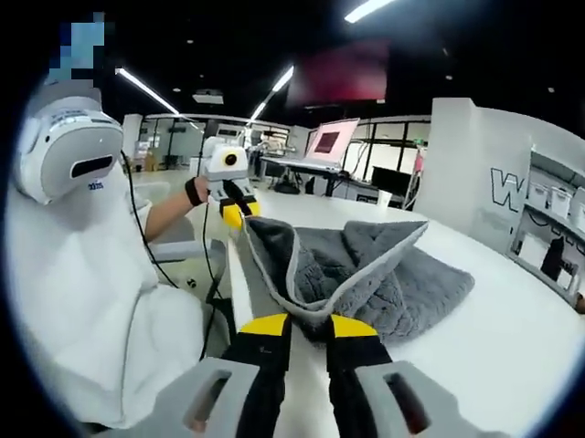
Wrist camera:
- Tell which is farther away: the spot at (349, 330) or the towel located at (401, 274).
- The towel located at (401, 274) is deeper.
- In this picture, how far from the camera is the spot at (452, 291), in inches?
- The depth is 7.9 in.
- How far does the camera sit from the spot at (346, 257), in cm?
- Roughly 25.5 cm.
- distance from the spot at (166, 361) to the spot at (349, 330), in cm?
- It's about 20.0 cm.
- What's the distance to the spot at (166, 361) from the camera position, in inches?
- 5.1 in or so.
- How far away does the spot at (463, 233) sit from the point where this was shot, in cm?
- About 192.6 cm.
